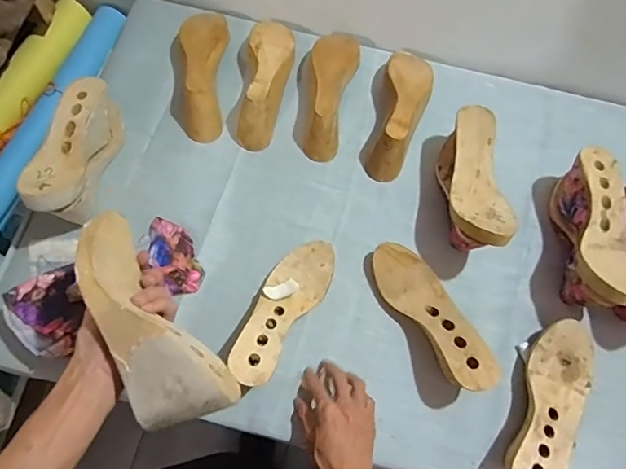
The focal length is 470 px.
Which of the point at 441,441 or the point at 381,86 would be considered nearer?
the point at 441,441

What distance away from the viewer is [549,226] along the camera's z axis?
30.80 inches

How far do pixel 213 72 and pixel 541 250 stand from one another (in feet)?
2.038

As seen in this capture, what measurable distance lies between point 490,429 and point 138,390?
1.621 ft

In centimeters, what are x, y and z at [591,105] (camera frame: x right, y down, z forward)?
(49.2, -22.8, 85.0)

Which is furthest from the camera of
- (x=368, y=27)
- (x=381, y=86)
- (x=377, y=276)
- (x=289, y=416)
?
(x=368, y=27)

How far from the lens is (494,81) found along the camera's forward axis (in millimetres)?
889

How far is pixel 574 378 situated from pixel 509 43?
2.110 feet

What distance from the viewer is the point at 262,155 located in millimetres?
802

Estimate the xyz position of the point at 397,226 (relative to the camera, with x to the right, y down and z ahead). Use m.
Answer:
(0.136, -0.012, 0.765)

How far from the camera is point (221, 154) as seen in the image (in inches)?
31.26

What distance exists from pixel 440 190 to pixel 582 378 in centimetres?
34.4

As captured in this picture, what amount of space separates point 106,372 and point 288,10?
2.523 ft

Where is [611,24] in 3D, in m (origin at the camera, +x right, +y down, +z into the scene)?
(0.532, -0.374, 0.860)

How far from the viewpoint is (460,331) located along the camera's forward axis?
2.128 feet

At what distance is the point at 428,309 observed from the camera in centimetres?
69.4

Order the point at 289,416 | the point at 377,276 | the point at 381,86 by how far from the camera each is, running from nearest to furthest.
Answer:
the point at 289,416
the point at 377,276
the point at 381,86

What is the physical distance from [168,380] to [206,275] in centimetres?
31.7

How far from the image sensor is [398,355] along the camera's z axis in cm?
69.4

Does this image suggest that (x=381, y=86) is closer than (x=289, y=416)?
No

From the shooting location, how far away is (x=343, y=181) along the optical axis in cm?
78.7

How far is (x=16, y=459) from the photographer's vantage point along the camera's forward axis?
0.388m

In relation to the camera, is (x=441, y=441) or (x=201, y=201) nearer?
(x=441, y=441)
